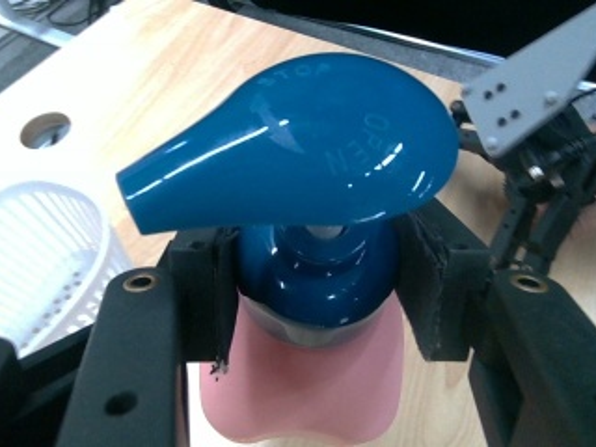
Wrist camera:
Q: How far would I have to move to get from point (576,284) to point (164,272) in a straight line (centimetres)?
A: 32.6 centimetres.
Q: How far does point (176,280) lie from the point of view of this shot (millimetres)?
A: 79 millimetres.
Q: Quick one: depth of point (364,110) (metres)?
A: 0.066 metres.
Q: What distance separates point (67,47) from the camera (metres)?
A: 0.455 metres.
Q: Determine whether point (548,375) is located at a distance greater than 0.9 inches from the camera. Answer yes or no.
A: Yes.
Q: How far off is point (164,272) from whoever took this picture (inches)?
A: 3.1 inches.
